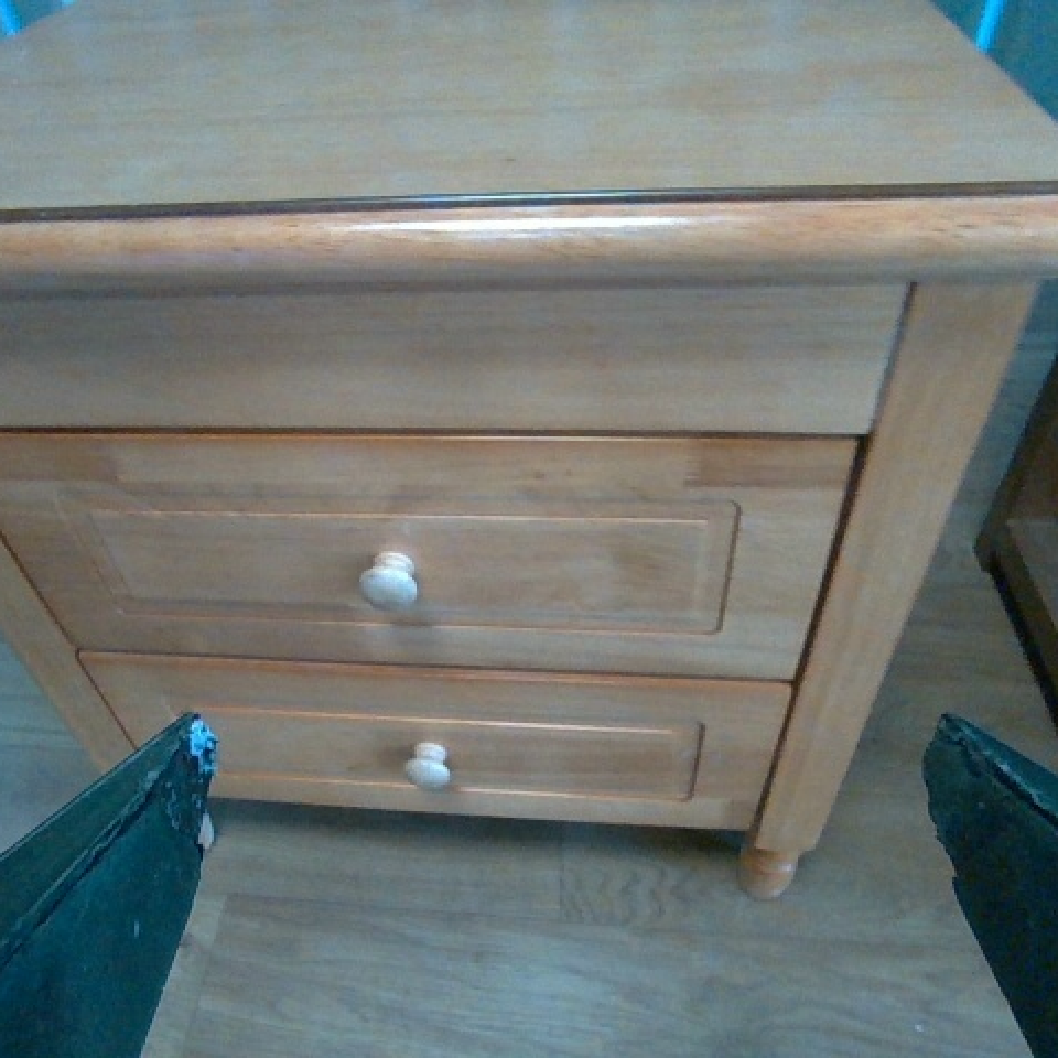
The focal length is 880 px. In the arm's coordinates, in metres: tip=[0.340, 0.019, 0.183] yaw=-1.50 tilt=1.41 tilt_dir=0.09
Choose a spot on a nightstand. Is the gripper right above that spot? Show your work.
Nightstand: at (435, 111)
Spot straight below the gripper: below the image
Offset right in the image ≈ -0.026 m
Offset up in the image ≈ 0.295 m
Image right, in the arm's axes = (cos(yaw), sin(yaw)) = (cos(-1.50), sin(-1.50)) = (0.071, -0.997)
Image up, in the arm's axes = (-sin(yaw), cos(yaw)) = (0.997, 0.071)
Move = offset right × image right + offset up × image up = -0.026 × (0.071, -0.997) + 0.295 × (0.997, 0.071) = (0.292, 0.047) m
Goal = tip + move = (0.340, 0.019) + (0.292, 0.047) = (0.632, 0.066) m
Distance to move = √(0.292² + 0.047²) = 0.296 m
Lined up (within 0.02 m)? 0.296 ≥ 0.02, so no
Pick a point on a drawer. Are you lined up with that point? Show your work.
Drawer: at (214, 565)
Spot straight below the gripper: below the image
Offset right in the image ≈ -0.148 m
Offset up in the image ≈ 0.242 m
Image right, in the arm's axes = (cos(yaw), sin(yaw)) = (cos(-1.50), sin(-1.50)) = (0.071, -0.997)
Image up, in the arm's axes = (-sin(yaw), cos(yaw)) = (0.997, 0.071)
Move = offset right × image right + offset up × image up = -0.148 × (0.071, -0.997) + 0.242 × (0.997, 0.071) = (0.231, 0.165) m
Goal = tip + move = (0.340, 0.019) + (0.231, 0.165) = (0.571, 0.184) m
Distance to move = √(0.231² + 0.165²) = 0.284 m
Lined up (within 0.02 m)? 0.284 ≥ 0.02, so no
